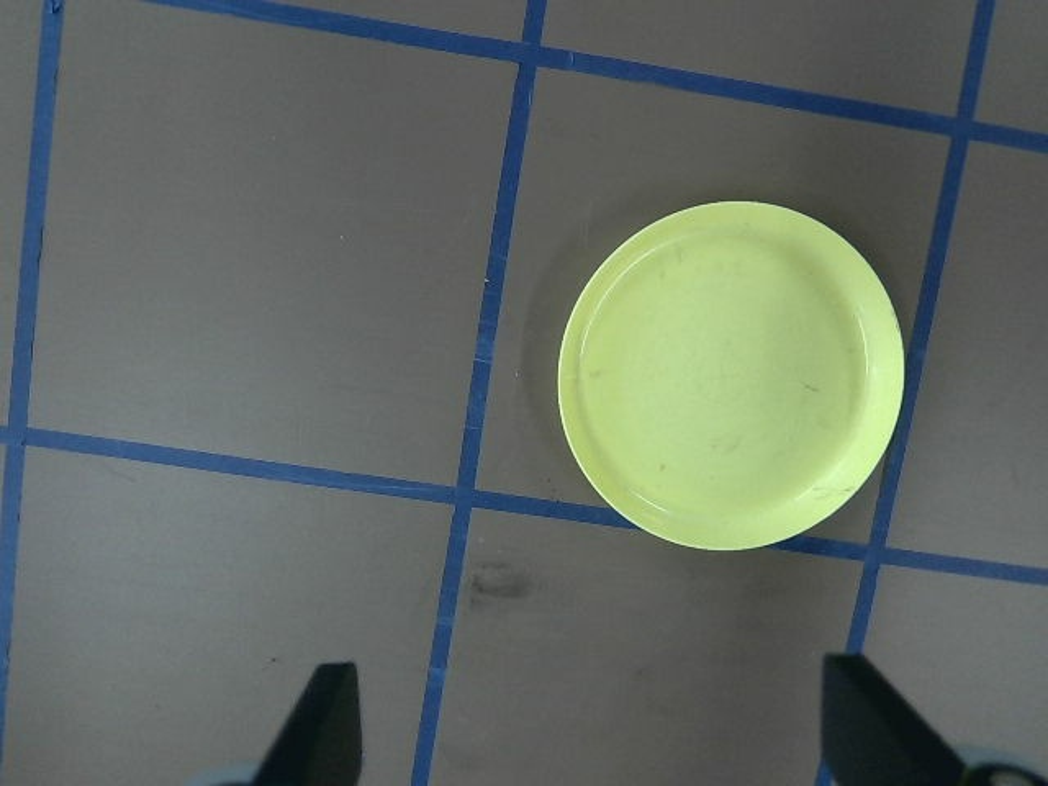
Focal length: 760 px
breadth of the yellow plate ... 19 cm
